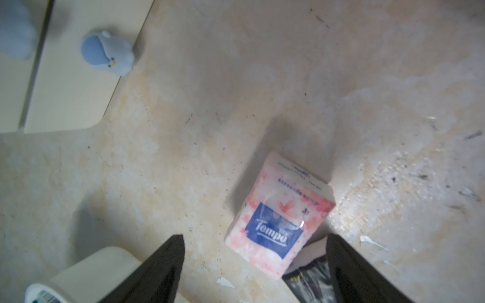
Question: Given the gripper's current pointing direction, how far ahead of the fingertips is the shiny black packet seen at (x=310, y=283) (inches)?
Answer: approx. 0.3 inches

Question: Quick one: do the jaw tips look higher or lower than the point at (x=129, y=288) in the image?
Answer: higher

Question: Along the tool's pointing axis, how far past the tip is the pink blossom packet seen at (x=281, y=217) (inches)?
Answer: approx. 0.8 inches

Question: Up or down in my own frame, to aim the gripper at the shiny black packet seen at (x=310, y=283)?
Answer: down

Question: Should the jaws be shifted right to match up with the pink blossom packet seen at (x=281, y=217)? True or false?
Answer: true

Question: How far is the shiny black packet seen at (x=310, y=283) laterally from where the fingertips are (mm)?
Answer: 44 millimeters right

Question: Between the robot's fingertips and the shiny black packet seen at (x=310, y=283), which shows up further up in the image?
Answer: the robot's fingertips

